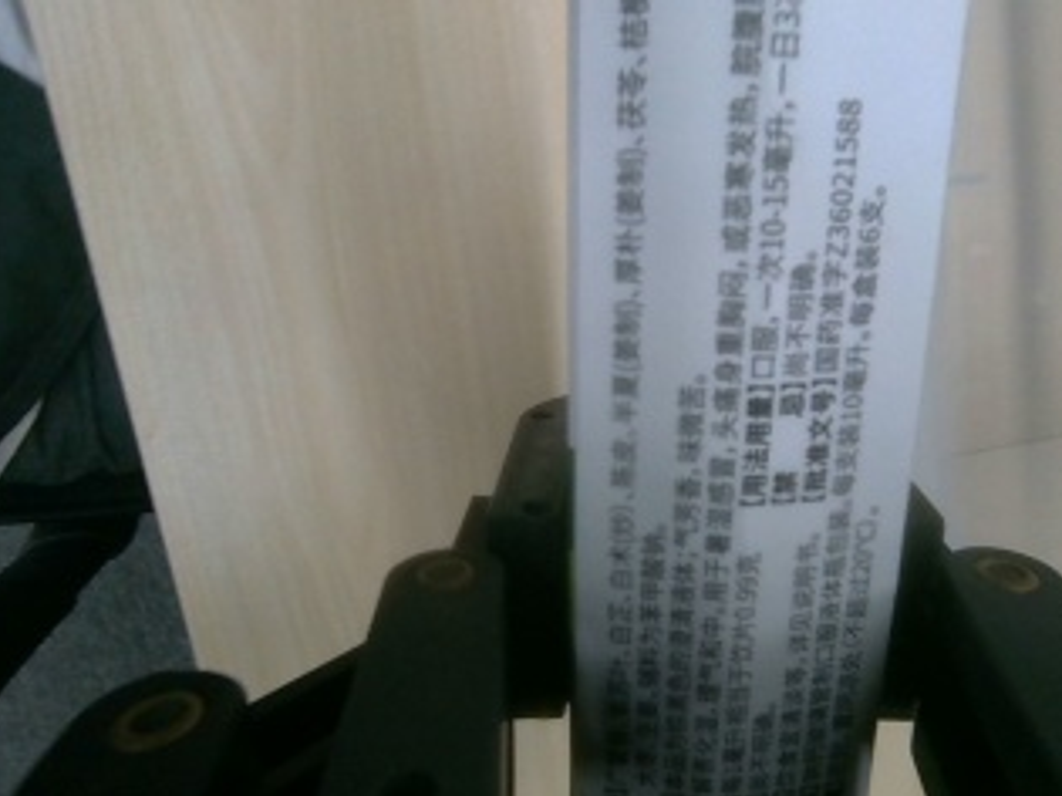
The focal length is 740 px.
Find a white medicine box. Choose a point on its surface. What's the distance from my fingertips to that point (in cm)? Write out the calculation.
Where the fingertips would meet: at (670, 447), depth ≈ 11.2 cm
White medicine box: at (756, 254), depth ≈ 6.0 cm
Forward = object depth − fingertip depth = 6.0 − 11.2 = -5.2 cm
Right of the fingertips ≈ 0.3 cm
Down from the fingertips ≈ -1.9 cm
Distance = √(forward² + right² + down²) = √((-5.2)² + 0.3² + (-1.9)²) = 5.5 cm
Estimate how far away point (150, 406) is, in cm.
23.6
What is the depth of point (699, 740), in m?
0.07
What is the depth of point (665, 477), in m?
0.07
